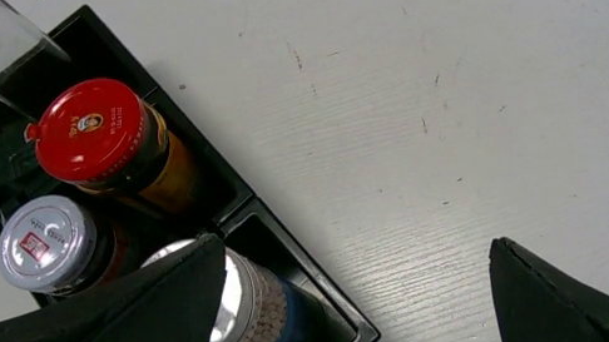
The horizontal offset in the image from the tool tip to the red-lidded dark jar at (x=99, y=139) is 152mm to the left.
The horizontal offset in the image from the tool tip to the black three-compartment tray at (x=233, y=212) is 86mm to the left.
The horizontal offset in the image from the tool tip to the silver-capped jar at (x=58, y=249) is 192mm to the left.
The black three-compartment tray is at a depth of 314mm.
The remaining forward travel before the fingers are even with the silver-capped jar at (x=58, y=249) is 80mm.
